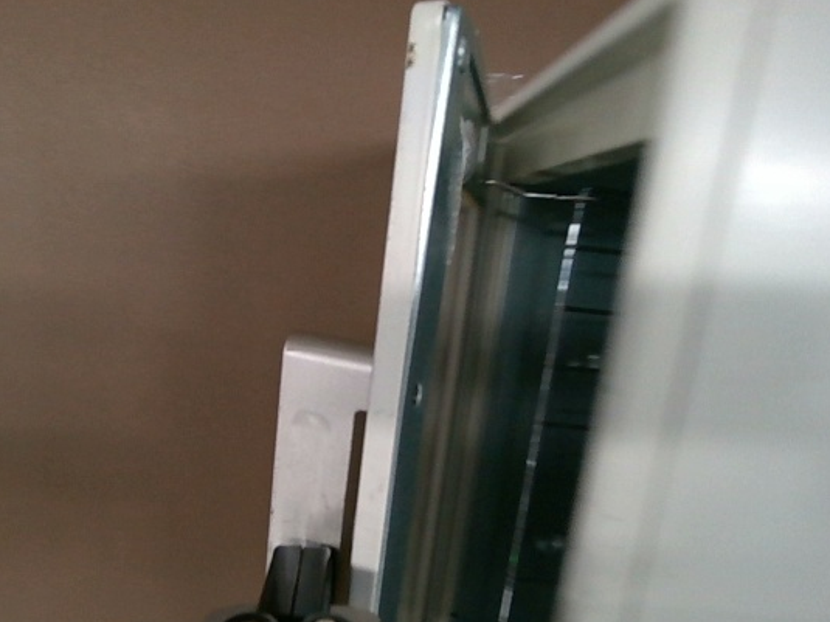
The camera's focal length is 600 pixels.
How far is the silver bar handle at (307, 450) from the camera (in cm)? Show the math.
Physical size: about 2.2 cm
Edges: (276, 448), (350, 454)
Size in pixels = sqrt((350 - 276)^2 + (454 - 448)^2) = 74 px
Depth = focal length * physical size / size in pixels = 600 * 2.2 / 74 = 17.8 cm
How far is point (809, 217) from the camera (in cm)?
10.8
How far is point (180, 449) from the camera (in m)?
0.330
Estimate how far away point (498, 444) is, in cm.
26.4
